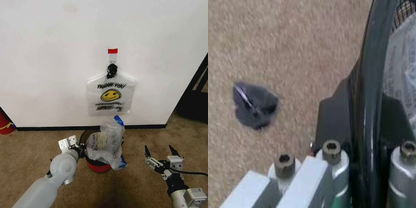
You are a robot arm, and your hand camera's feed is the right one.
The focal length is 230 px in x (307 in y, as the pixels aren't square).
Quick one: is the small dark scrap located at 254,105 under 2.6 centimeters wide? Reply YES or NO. NO
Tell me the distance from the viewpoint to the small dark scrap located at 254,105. 32.9 centimeters
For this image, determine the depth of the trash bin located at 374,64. 10.2 centimeters
